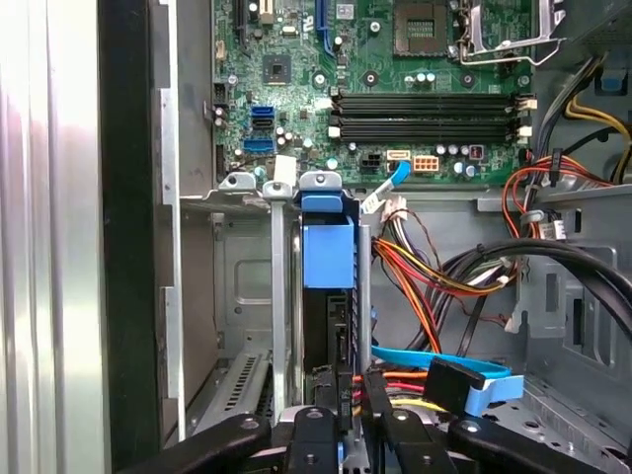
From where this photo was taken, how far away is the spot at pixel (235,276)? about 12.5 inches
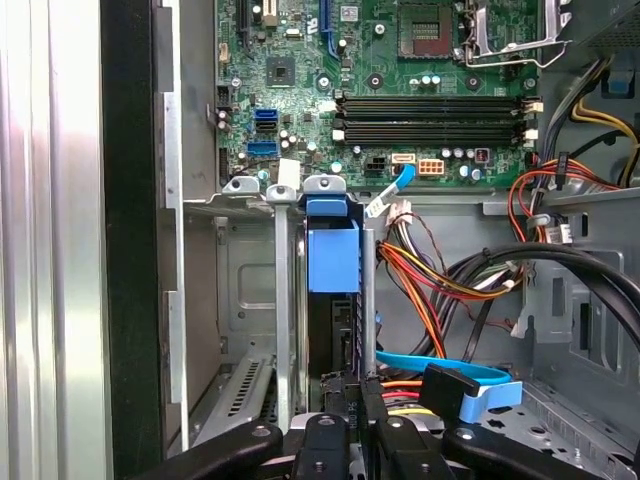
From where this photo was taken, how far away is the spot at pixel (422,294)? about 10.0 inches
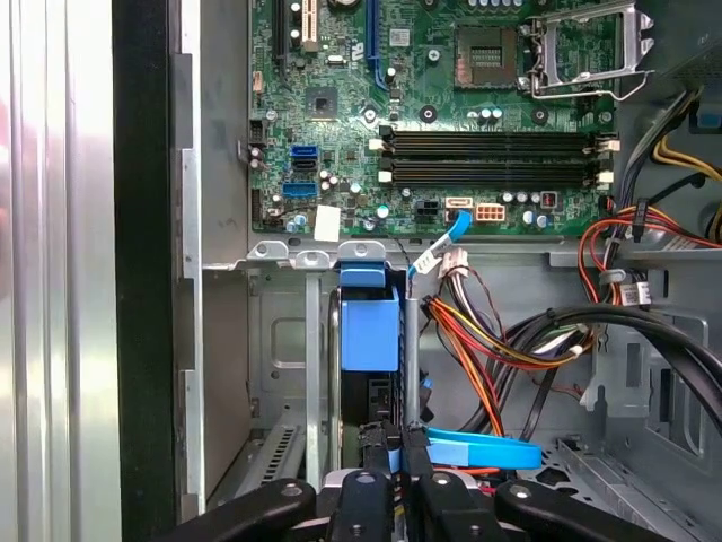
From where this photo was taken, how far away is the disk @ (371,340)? about 6.5 inches
